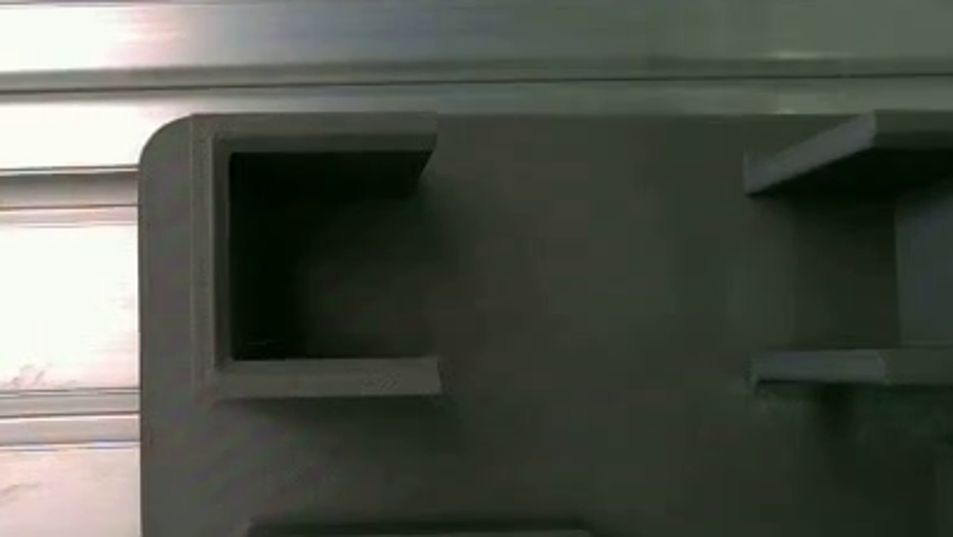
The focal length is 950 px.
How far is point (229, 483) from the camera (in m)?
0.163
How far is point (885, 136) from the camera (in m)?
0.130
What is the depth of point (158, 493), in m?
0.162
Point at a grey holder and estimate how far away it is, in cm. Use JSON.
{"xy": [949, 224], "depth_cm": 15.3}
